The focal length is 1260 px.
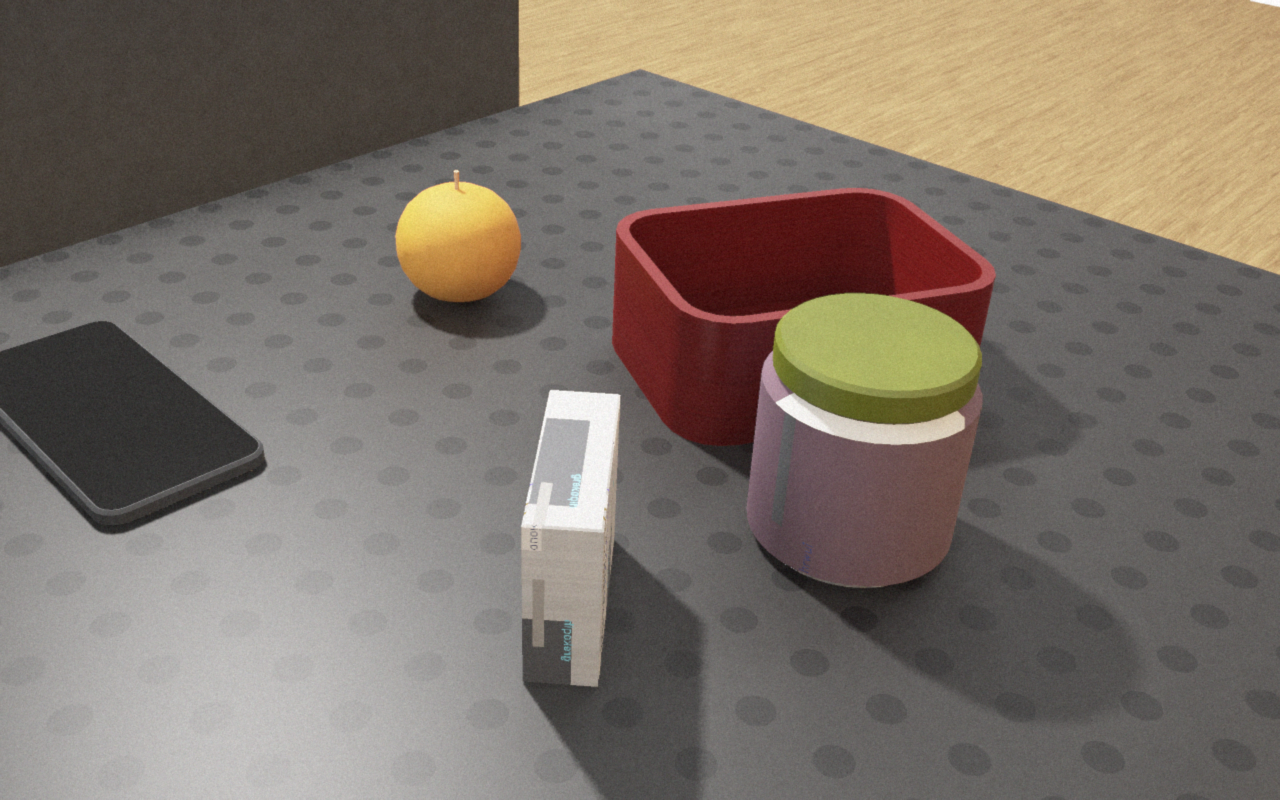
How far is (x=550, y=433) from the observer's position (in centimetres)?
46.5

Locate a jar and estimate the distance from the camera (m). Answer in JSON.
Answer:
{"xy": [863, 438], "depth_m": 0.467}

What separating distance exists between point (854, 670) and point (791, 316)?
140mm

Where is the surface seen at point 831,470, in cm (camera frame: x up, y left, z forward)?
(-2.7, -7.2, 47.7)

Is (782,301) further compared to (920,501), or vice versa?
(782,301)

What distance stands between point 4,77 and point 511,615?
0.583m

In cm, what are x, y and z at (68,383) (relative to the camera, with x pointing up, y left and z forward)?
(0.8, 27.1, 59.7)

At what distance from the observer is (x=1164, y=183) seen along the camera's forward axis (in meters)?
2.920

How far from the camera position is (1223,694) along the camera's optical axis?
46.9 centimetres

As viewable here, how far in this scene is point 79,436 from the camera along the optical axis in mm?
561

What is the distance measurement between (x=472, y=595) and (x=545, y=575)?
0.076 meters

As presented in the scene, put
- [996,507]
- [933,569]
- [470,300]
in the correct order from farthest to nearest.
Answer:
[470,300] > [996,507] > [933,569]

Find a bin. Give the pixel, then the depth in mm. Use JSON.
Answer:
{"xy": [767, 275], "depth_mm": 698}

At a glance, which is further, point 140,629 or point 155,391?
point 155,391

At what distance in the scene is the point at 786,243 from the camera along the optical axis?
691mm

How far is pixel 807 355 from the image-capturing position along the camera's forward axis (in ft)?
1.569

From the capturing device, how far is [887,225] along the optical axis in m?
0.692

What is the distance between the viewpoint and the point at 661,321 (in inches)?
23.13

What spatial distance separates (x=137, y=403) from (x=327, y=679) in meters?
0.204
